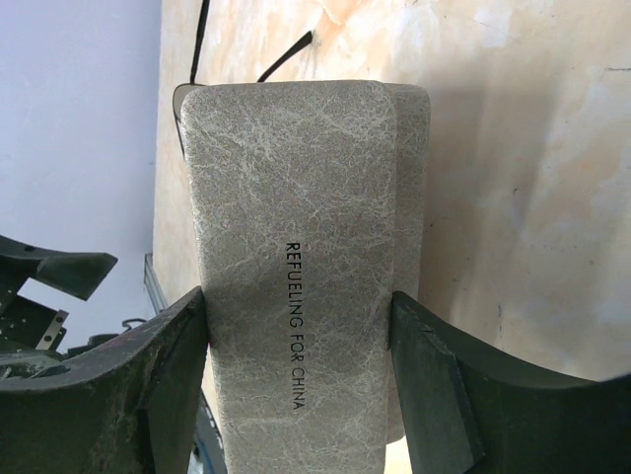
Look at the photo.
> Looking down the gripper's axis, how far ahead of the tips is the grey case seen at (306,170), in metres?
0.009 m
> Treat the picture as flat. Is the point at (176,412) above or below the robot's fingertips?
below
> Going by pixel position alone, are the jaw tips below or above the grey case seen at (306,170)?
below
